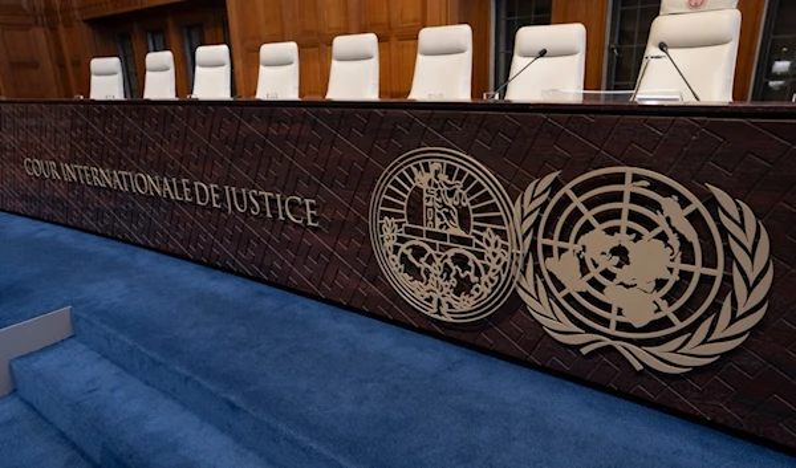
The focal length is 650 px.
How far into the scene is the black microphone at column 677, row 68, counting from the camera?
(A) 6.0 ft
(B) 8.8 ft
B
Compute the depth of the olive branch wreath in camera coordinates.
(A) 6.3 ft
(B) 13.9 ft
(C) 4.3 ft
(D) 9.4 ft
A
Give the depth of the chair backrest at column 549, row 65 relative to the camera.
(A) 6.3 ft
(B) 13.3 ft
B
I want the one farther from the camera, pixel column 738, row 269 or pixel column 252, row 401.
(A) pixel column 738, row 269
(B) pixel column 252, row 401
B
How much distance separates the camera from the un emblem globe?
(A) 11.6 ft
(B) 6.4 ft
B
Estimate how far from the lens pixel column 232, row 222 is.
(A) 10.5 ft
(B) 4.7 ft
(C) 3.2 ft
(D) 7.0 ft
A
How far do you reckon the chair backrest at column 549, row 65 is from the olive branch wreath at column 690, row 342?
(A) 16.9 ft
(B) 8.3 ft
B
